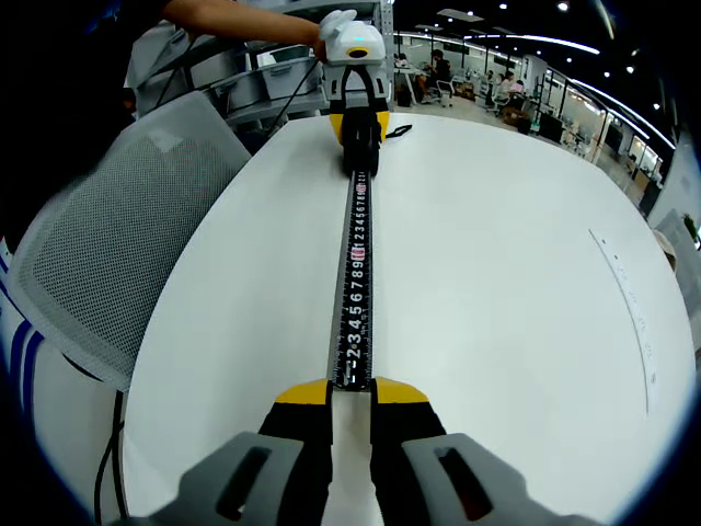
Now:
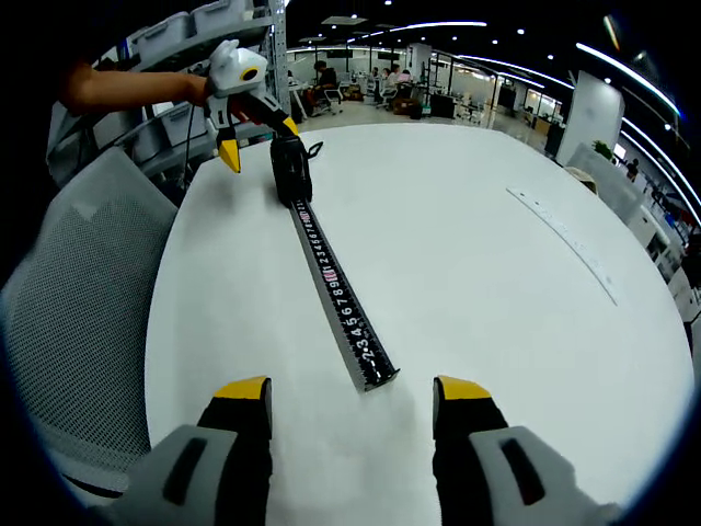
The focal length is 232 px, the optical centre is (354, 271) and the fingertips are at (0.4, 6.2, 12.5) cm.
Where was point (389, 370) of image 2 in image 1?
[366, 379]
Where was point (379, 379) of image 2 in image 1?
[350, 384]
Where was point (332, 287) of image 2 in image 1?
[353, 267]
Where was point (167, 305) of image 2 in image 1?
[202, 246]
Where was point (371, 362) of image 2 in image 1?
[353, 362]
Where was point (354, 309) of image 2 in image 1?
[364, 298]
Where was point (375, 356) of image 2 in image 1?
[359, 358]
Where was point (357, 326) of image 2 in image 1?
[359, 317]
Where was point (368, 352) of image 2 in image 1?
[355, 350]
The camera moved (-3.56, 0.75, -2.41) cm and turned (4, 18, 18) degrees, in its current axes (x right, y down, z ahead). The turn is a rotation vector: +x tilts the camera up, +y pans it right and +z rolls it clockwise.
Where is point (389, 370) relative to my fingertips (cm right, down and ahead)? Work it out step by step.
Same point in image 1: (366, 379)
Lens distortion: small
Corrected for the turn = (366, 379) rotated by (-4, -18, -18) degrees = (330, 403)
Disparity in x = 330 - 389 = -59 px
Pixels from centre = 330 - 354 = -24 px
Depth = (focal length * move right - pixels from centre * move ahead) / disparity = (232 * (-3.56) - (-24) * (-2.41)) / (-59) = (-825.92 - 57.84) / (-59) = -883.76 / (-59) = 15.0 cm
Right of the camera ~ 2.5 cm
Down from the camera ~ 6.9 cm
From the fingertips = (right, down, depth) - fingertips = (2.5, 6.9, 15.0) - (0.4, 6.2, 12.5) = (2.1, 0.7, 2.5) cm
Between the fingers? no
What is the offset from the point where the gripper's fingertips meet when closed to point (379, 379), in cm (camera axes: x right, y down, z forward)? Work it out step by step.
Same point in image 1: (350, 384)
Lens distortion: small
Corrected for the turn = (350, 384) rotated by (-4, -18, -18) degrees = (315, 416)
Disparity in x = 315 - 379 = -64 px
Pixels from centre = 315 - 354 = -39 px
Depth = (focal length * move right - pixels from centre * move ahead) / disparity = (232 * (-3.56) - (-39) * (-2.41)) / (-64) = (-825.92 - 93.99) / (-64) = -919.91 / (-64) = 14.4 cm
Right of the camera ~ 1.7 cm
Down from the camera ~ 7.3 cm
From the fingertips = (right, down, depth) - fingertips = (1.7, 7.3, 14.4) - (0.4, 6.2, 12.5) = (1.3, 1.1, 1.9) cm
Between the fingers? no
